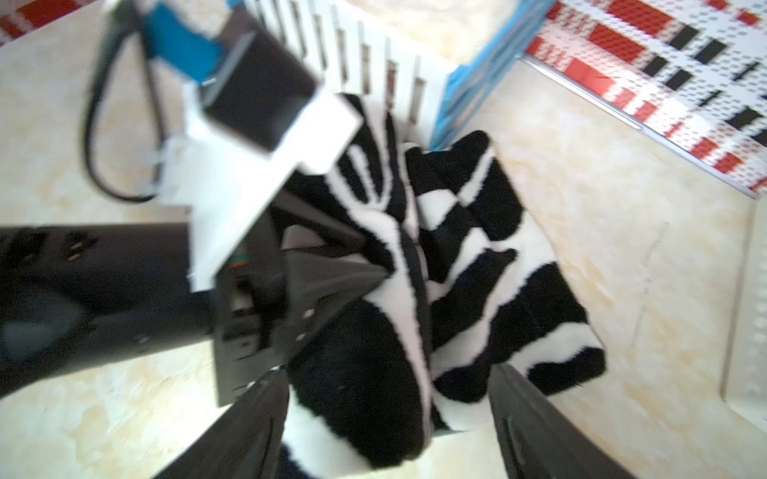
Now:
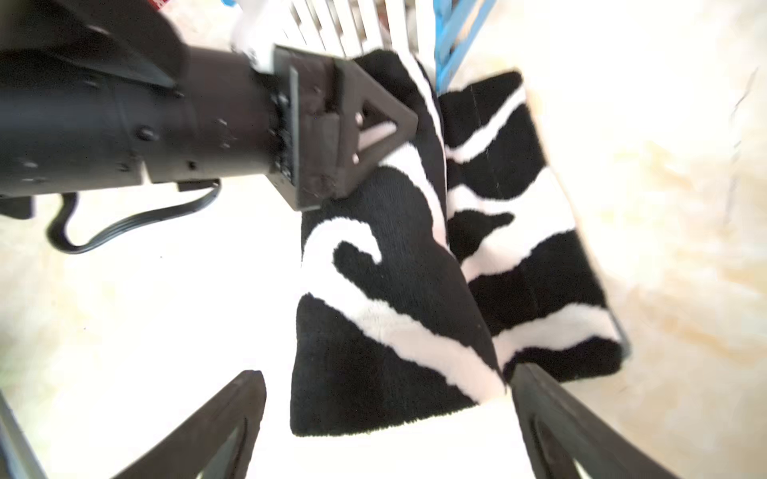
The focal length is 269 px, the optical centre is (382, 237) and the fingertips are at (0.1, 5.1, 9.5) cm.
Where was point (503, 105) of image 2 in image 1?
[480, 161]
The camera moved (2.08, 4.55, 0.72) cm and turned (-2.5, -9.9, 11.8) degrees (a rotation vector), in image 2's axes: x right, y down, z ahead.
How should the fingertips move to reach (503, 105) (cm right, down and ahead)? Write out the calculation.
Same point in image 1: (480, 161)
Lens distortion: small, but non-square pixels can throw off triangulation
Estimated depth ≈ 26.3 cm
Right of the camera ≈ 11.8 cm
Down from the camera ≈ -12.0 cm
From the fingertips = (right, down, depth) - fingertips = (11.8, -12.0, 26.3) - (0.1, 5.1, 9.5) = (11.7, -17.1, 16.8) cm
If I closed now, would that point be between the fingertips? no
